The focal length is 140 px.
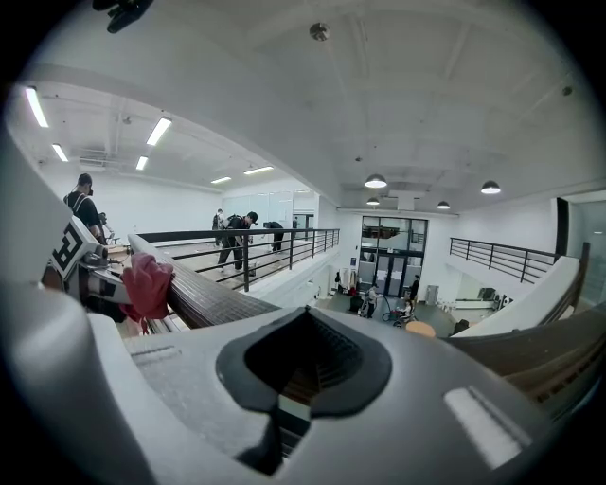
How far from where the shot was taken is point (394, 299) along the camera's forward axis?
6.658m

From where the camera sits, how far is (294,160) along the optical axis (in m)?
2.465

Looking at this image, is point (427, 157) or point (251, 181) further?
point (251, 181)

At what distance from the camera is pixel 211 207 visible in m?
6.192

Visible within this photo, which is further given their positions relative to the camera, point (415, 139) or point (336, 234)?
point (336, 234)

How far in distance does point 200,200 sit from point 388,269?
10040 millimetres

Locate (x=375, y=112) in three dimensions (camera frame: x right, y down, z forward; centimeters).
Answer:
(144.9, -273.5, 229.7)

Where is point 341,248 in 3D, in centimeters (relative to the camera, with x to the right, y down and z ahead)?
(179.0, 50.6, 752.9)

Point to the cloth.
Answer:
(147, 284)

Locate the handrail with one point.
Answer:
(204,298)

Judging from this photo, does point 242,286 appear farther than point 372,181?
No

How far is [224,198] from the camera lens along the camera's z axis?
6469 mm

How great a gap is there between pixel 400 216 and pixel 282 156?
6528mm

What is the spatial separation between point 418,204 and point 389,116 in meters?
5.015

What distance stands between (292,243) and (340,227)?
16.339ft

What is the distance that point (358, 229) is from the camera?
7.185m

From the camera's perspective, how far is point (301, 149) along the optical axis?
8.705ft

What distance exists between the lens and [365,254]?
24.136 feet

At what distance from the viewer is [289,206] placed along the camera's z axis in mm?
5164
